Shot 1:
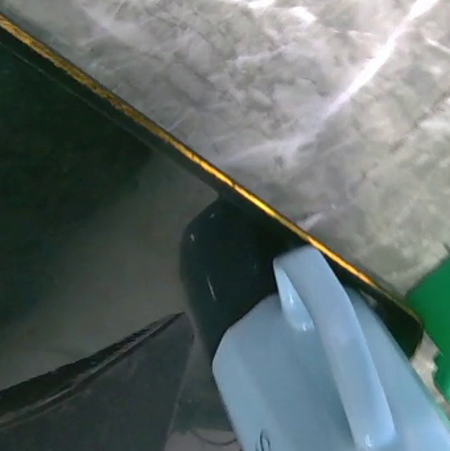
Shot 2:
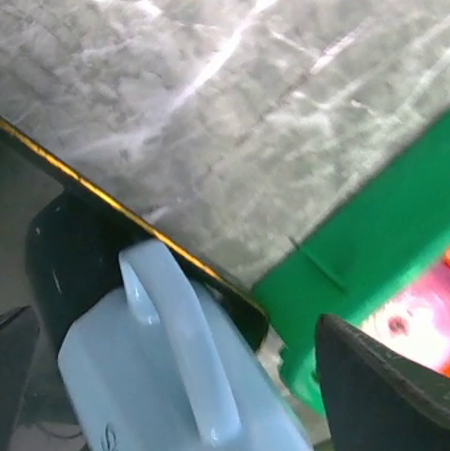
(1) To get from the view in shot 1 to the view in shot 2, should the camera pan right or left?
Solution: Right
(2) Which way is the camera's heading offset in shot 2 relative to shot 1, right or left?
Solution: Right
